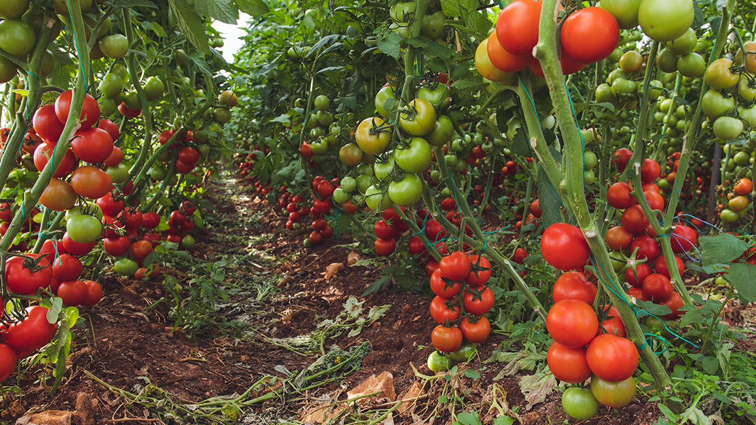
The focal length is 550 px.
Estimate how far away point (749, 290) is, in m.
0.777
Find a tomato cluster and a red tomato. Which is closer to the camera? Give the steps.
Tomato cluster: at (584, 331), depth ≈ 72.6 cm
Red tomato: at (589, 35), depth ≈ 62.0 cm
Comparison: 62.0 < 72.6
Answer: red tomato
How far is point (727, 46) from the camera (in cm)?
94.9
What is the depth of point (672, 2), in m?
0.603
